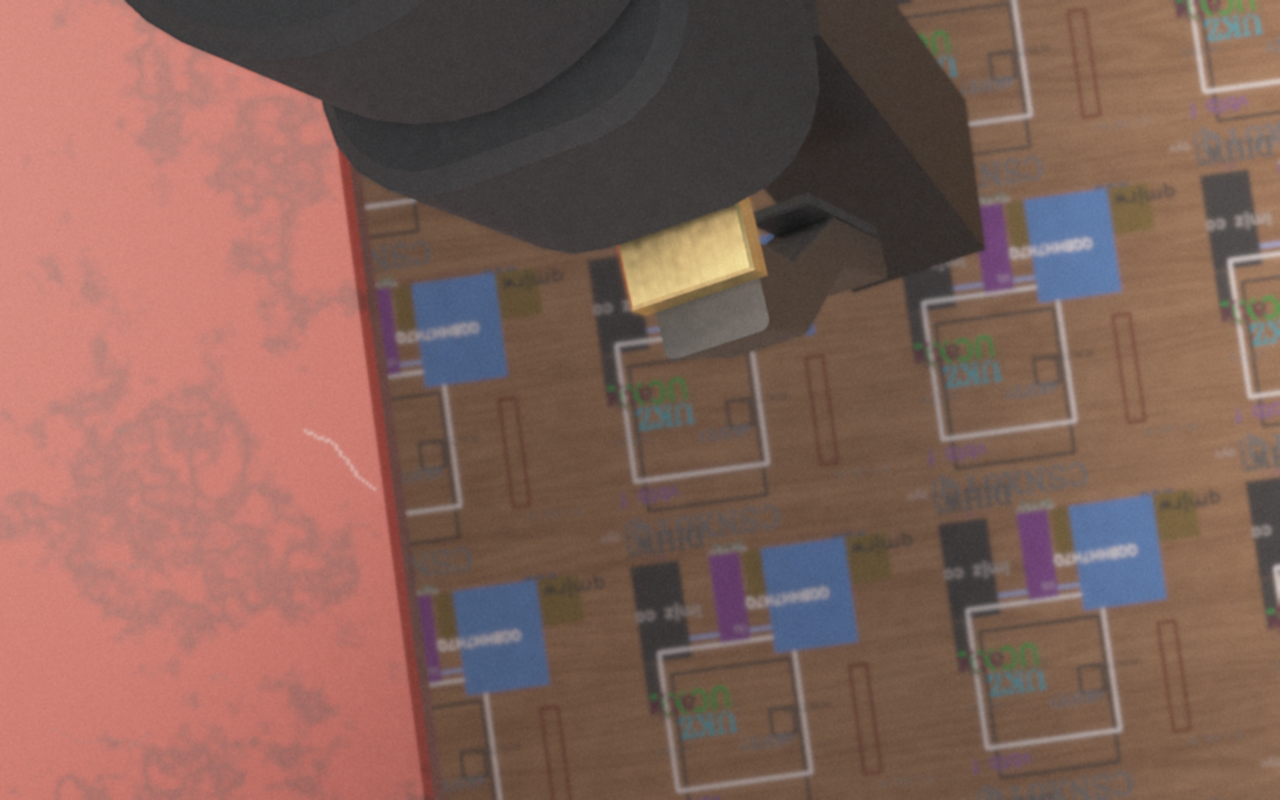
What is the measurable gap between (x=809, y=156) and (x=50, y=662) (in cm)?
20.2

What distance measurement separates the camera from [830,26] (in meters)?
0.484

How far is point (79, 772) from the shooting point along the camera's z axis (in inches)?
23.54

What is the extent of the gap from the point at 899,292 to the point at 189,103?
2.796 feet

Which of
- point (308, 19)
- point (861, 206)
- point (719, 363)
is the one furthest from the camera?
point (719, 363)

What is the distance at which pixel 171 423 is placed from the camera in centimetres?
60.2

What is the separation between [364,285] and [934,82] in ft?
0.448

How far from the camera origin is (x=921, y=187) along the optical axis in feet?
1.689

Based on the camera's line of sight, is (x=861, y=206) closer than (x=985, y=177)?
Yes

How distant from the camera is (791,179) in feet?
1.676

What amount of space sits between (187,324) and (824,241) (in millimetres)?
181

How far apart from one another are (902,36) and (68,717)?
0.224 m

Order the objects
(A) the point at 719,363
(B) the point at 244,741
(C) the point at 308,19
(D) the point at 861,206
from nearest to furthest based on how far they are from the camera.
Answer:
1. (C) the point at 308,19
2. (D) the point at 861,206
3. (B) the point at 244,741
4. (A) the point at 719,363

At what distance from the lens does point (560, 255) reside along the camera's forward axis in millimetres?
1430

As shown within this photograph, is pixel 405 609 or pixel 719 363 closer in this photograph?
pixel 405 609

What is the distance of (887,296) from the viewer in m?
1.428

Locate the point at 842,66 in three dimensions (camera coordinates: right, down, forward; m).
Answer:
(0.034, -0.056, 0.485)

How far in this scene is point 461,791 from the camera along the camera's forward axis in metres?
1.416

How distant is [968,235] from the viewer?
528 mm

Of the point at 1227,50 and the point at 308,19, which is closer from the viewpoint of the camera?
the point at 308,19

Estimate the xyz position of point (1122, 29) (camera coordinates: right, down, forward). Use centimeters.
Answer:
(23.8, -18.3, 143.4)

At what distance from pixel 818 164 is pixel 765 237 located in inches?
36.36

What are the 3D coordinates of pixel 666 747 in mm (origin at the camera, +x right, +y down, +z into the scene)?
(13, 169, 1417)
